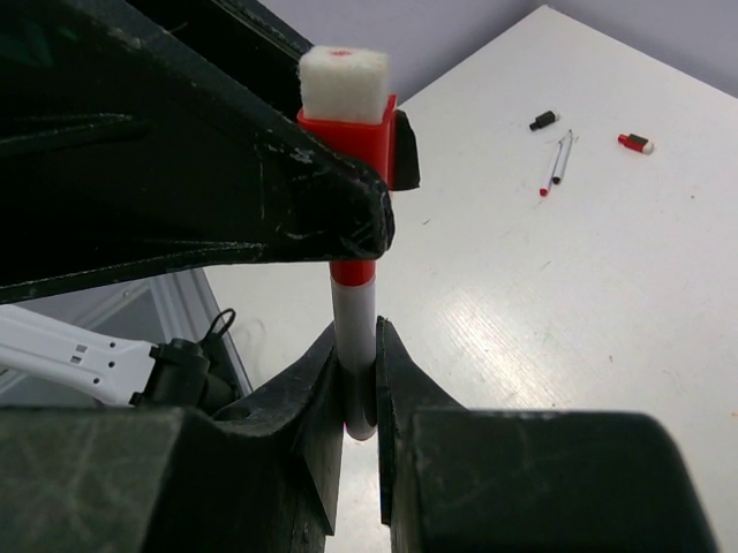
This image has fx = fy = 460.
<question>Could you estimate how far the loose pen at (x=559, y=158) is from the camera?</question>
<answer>585 millimetres</answer>
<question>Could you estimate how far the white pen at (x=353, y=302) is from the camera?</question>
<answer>96 millimetres</answer>
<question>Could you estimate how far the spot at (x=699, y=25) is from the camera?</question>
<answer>551 millimetres</answer>
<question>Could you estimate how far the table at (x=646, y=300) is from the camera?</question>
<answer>475 millimetres</answer>
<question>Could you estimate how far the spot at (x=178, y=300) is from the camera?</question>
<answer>688 millimetres</answer>
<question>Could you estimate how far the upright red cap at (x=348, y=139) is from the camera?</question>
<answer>69 millimetres</answer>
